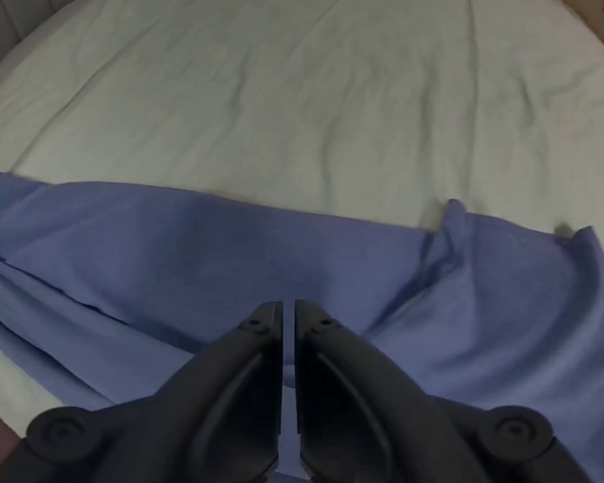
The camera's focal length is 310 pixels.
Out of point (31, 191) and point (384, 279), the one further from the camera is point (31, 191).
Measured point to point, point (248, 89) and point (43, 230) are 24.9 centimetres apart.
Measured in 3D, the distance from point (31, 191) to point (399, 133) is 37.7 centimetres.
The distance from the camera to point (248, 89) is 29.5 centimetres.
Comparing point (215, 70) with point (26, 322), the object at greater depth is point (215, 70).
Along the camera's viewing axis, point (43, 230) is 22.5 centimetres out.
The estimated depth of point (399, 133) from the camera is 26.0 centimetres.
